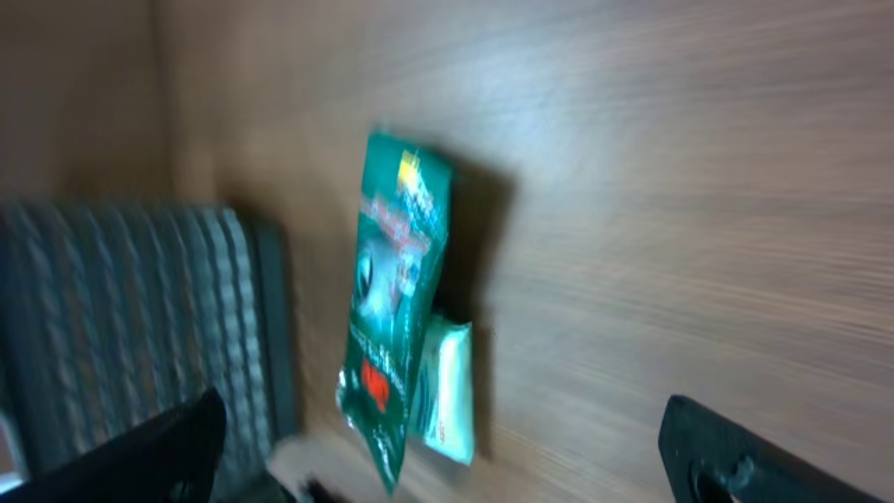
Q: What's the forward offset of the green packet at x=405, y=204 from the fingertips along the tool axis? Round it.
A: 24 cm
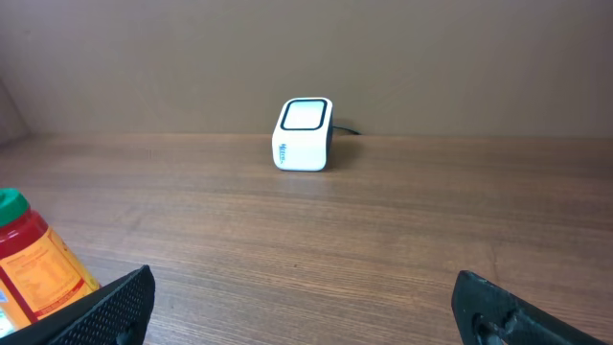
Q: What's the forward offset of the jar lid at x=15, y=197 from the fingertips along the tool axis? Round it.
A: 12 cm
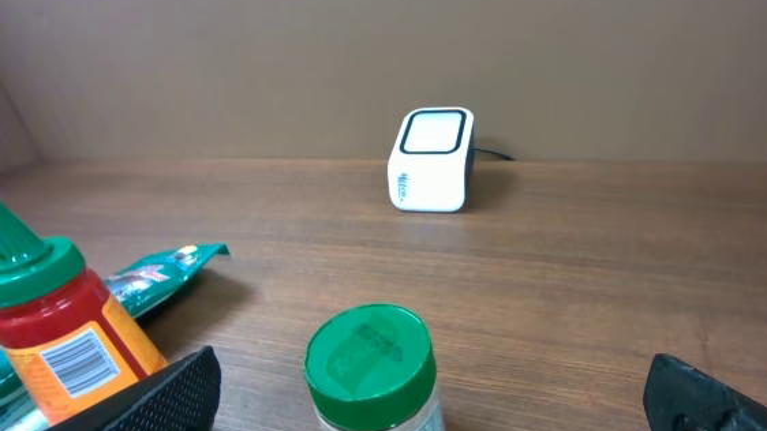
Q: What's the forward offset of the green packet at x=143, y=283 from the fingertips along the tool axis? Round it.
A: 24 cm
